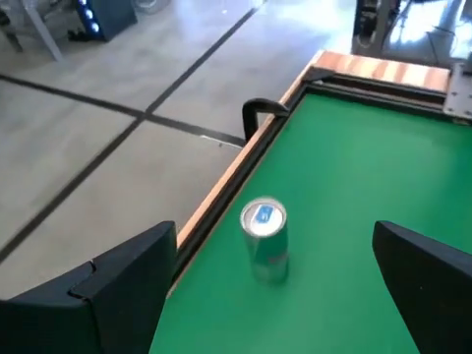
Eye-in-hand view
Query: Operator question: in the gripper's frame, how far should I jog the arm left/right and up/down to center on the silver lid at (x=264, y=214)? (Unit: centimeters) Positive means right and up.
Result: (1.0, -10.5)
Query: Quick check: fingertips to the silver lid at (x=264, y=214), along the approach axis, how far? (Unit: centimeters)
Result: 22.9
